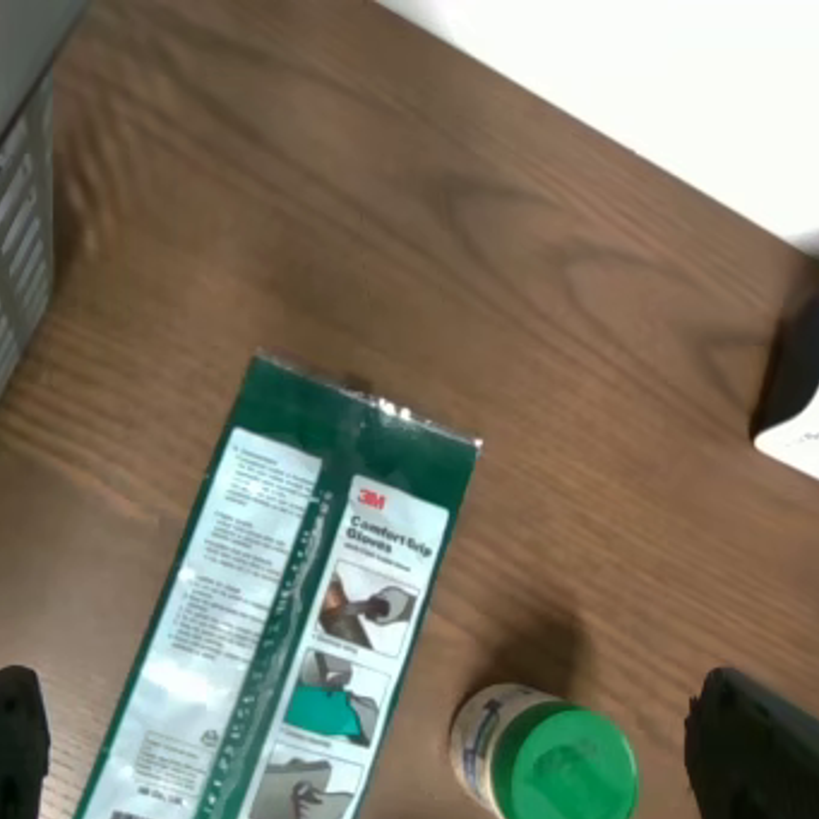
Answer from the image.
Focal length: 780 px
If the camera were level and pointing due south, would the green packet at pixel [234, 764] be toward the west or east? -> East
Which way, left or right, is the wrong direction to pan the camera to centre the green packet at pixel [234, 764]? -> Right
